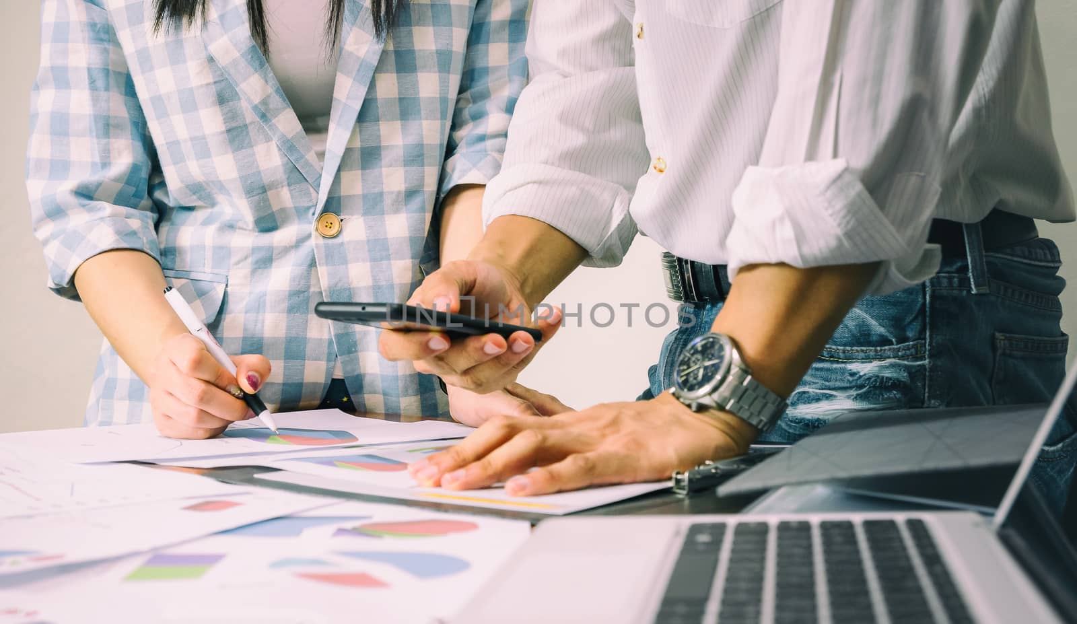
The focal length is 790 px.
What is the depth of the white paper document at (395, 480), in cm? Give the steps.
Opposite edges: (293, 457), (651, 493)
Real size: about 24.6 cm
Size in the image = sqrt((651 - 293)^2 + (493 - 457)^2) = 360 px
Distance from the camera = focal length * real size / size in the image = 790 * 24.6 / 360 = 54.0 cm
